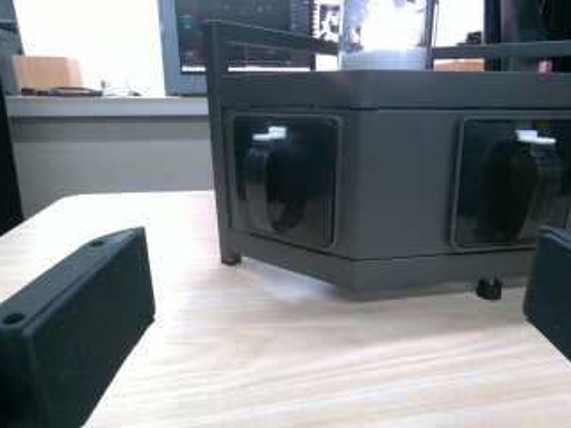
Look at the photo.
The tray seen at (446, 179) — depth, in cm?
Approximately 18cm.

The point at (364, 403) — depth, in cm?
Approximately 13cm.

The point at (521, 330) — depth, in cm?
Approximately 17cm.

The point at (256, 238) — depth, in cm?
Approximately 21cm.

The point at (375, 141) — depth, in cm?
Approximately 16cm.

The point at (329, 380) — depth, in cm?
Approximately 14cm.

